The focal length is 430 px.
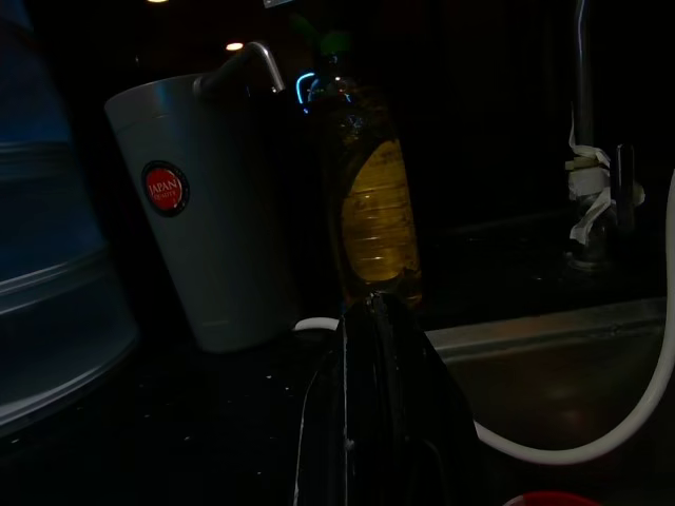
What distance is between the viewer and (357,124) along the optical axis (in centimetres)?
38.8

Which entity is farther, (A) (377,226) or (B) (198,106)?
(A) (377,226)

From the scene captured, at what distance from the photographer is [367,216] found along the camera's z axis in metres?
0.42

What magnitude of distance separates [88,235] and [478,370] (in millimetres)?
417

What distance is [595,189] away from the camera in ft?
1.24

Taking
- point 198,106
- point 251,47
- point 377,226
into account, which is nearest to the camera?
point 251,47

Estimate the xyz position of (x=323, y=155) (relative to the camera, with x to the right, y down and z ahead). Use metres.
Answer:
(-0.017, -0.082, 0.409)

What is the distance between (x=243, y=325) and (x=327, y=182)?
15.6 centimetres

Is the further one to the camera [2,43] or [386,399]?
[2,43]

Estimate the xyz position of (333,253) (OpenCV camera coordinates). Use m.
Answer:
(-0.007, 0.012, 0.433)

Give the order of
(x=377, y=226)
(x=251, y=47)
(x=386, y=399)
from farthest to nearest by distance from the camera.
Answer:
(x=377, y=226)
(x=251, y=47)
(x=386, y=399)

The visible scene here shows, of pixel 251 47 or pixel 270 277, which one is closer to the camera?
pixel 251 47

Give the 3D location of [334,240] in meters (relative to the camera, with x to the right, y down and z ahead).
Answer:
(-0.006, -0.001, 0.427)

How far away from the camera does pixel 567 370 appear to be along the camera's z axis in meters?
0.36

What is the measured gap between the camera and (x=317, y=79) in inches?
15.39

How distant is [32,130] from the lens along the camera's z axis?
0.43 meters

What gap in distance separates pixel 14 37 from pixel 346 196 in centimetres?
32.8

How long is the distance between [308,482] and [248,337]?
33.9 cm

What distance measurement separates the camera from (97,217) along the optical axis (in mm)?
460

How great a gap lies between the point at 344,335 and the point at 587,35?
1.291 feet

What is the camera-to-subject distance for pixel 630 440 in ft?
1.15

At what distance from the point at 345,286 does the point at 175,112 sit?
0.23m

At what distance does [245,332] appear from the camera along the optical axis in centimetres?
38.7
